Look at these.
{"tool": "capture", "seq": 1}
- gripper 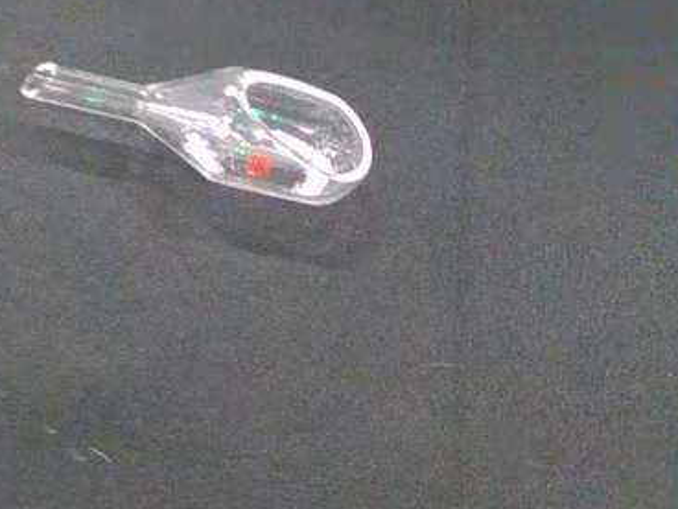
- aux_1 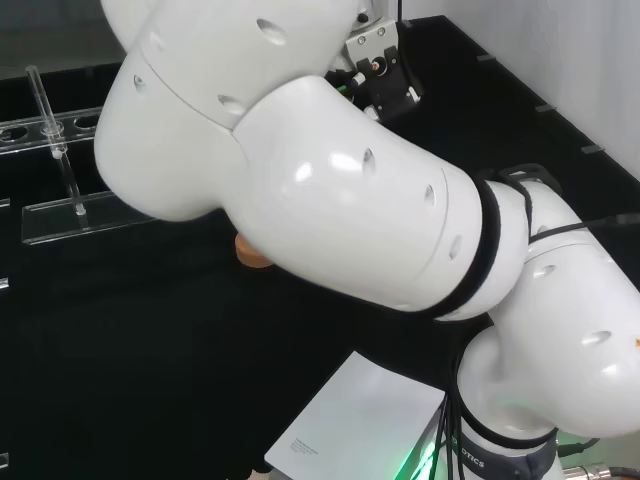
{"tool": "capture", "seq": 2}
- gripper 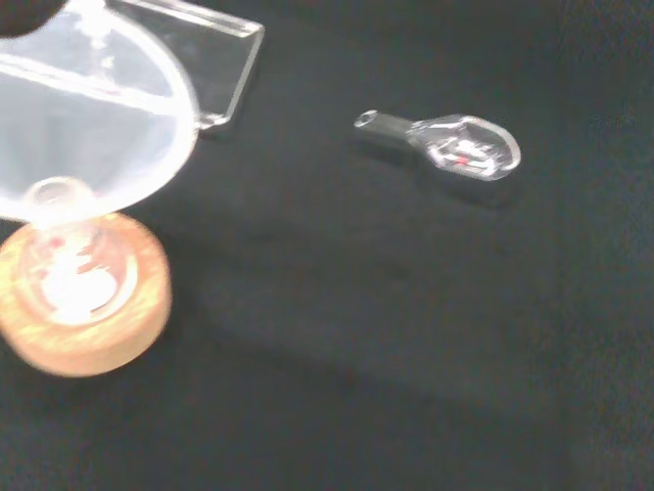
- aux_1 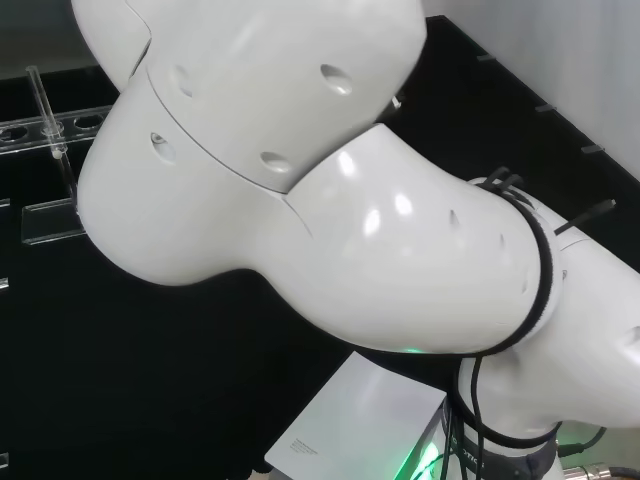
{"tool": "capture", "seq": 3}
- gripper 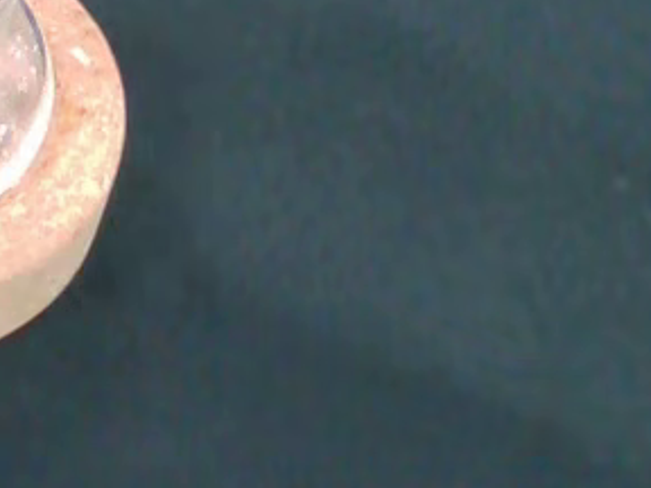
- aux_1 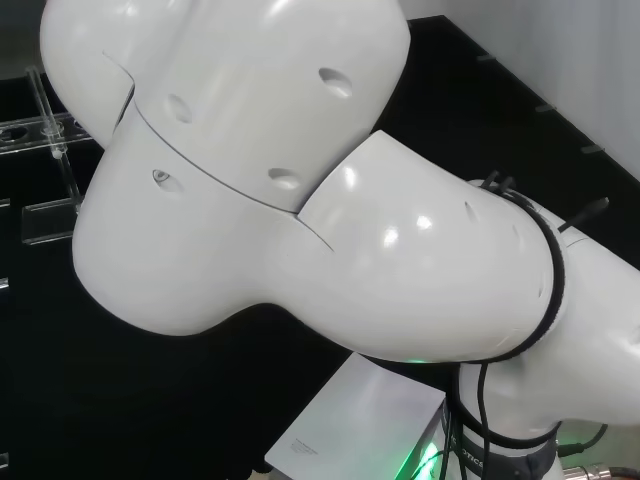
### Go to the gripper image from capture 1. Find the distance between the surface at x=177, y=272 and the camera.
The camera is 330 millimeters from the surface at x=177, y=272.

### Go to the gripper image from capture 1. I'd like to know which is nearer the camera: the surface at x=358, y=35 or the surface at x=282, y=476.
The closer one is the surface at x=282, y=476.

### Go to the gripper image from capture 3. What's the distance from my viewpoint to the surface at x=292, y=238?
The camera is 288 millimeters from the surface at x=292, y=238.

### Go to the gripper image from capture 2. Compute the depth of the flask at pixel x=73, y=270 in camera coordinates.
Its depth is about 272 millimeters.

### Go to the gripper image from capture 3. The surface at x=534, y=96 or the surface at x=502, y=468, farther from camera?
Looks like the surface at x=534, y=96.

